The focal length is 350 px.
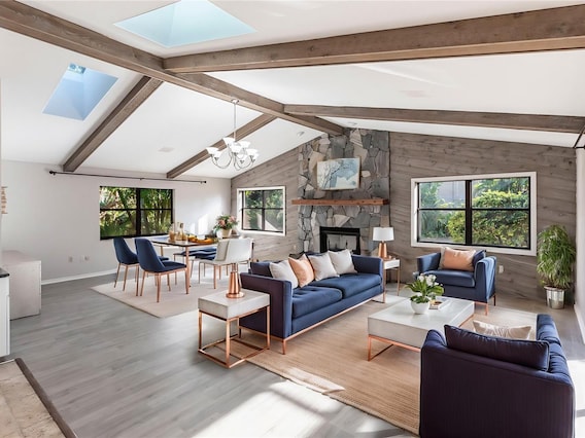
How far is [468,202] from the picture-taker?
6192mm

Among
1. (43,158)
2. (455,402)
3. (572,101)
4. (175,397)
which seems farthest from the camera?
(43,158)

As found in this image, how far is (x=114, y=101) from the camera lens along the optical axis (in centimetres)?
517

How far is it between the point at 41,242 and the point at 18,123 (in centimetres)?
245

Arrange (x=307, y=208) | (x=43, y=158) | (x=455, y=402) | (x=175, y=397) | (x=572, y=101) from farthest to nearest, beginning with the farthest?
(x=307, y=208) > (x=43, y=158) > (x=572, y=101) > (x=175, y=397) > (x=455, y=402)

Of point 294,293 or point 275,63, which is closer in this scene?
point 275,63

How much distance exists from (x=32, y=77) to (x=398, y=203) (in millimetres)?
5955

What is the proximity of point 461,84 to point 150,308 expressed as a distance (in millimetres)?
4705

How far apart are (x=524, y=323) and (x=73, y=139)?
7.30m

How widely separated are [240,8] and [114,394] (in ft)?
9.95

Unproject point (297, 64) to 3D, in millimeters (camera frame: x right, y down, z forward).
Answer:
(45, -1430, 3253)

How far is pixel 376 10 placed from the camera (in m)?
2.30

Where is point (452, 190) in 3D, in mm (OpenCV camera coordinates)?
(2920, -516, 6386)

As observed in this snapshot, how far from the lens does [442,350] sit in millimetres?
2046

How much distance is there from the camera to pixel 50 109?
503cm

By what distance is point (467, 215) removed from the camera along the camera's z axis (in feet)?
20.4

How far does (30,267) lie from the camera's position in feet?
15.5

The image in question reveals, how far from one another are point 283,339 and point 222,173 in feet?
22.2

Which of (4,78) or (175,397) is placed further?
(4,78)

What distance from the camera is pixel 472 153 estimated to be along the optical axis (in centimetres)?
601

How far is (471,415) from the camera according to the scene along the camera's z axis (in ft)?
6.43

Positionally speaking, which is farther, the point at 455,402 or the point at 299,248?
the point at 299,248

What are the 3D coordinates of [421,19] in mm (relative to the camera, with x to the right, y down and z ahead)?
(878, -1358, 2380)
